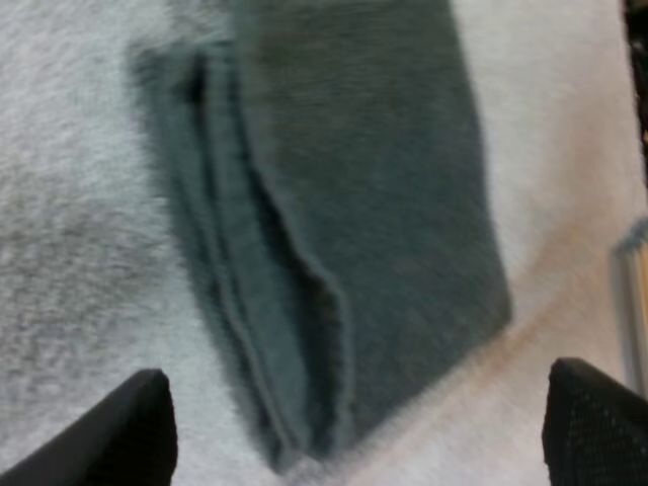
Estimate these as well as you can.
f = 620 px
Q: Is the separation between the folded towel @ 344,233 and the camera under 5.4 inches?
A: No.
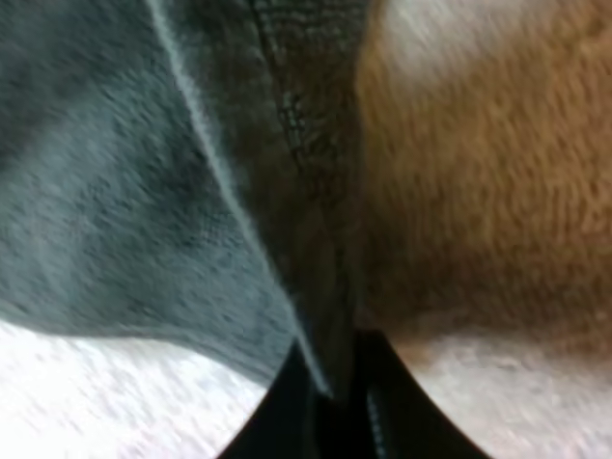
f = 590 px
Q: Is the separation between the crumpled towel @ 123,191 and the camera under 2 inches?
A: No.
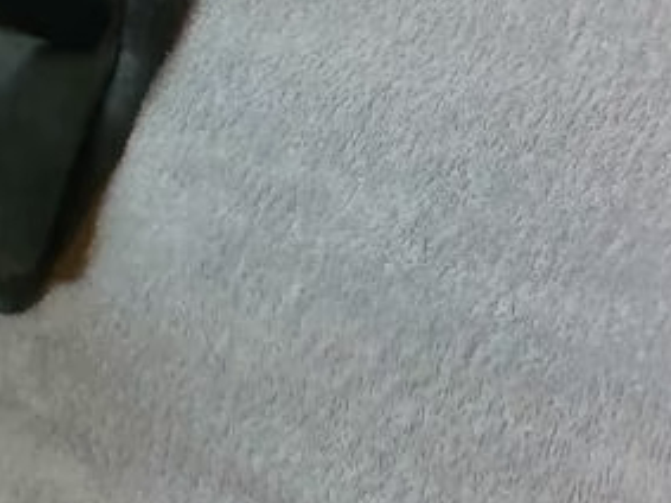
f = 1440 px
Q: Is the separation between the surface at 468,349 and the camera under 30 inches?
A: Yes.
